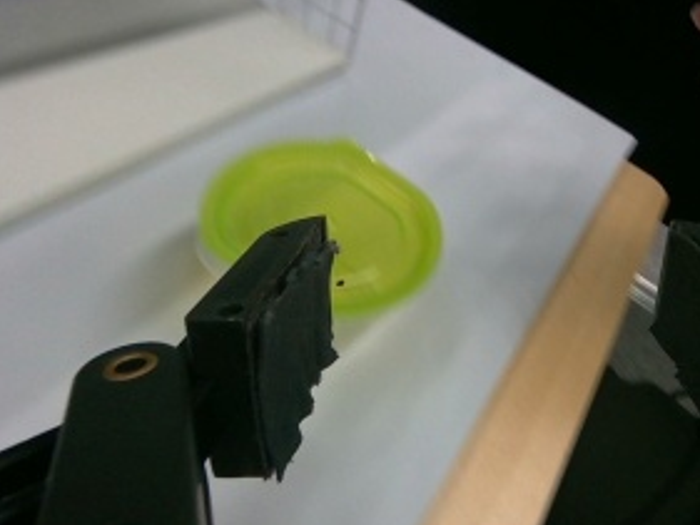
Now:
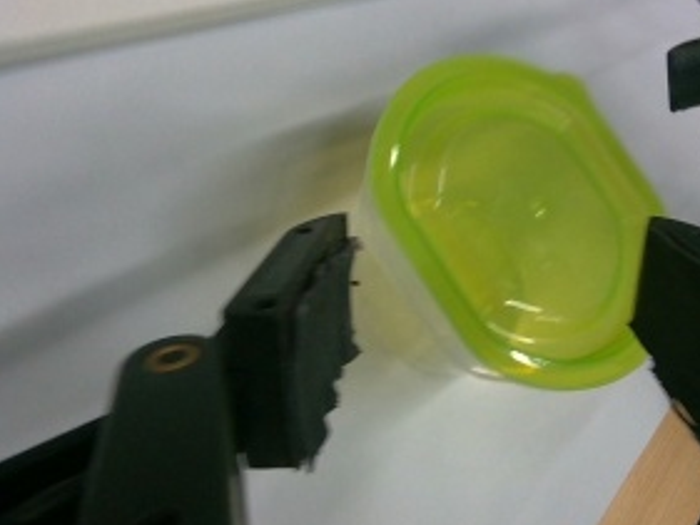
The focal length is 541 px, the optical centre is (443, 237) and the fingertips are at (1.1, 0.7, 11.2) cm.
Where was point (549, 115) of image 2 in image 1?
[329, 167]
